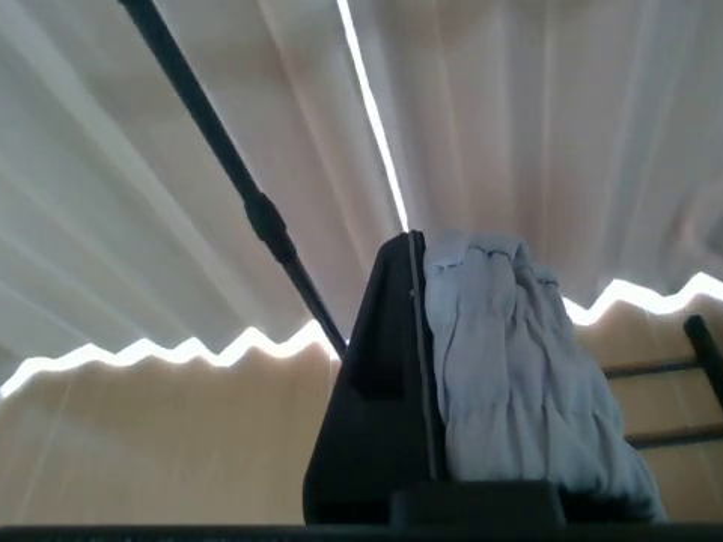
farther from camera (point [437, 190] vs point [189, 485]) ... point [189, 485]
farther object (point [657, 303] | point [155, 369]) ... point [155, 369]
point [297, 381]/point [708, 26] farther from lens ... point [297, 381]
true distance point [189, 485] to point [189, 502] (cm) ... 3.8
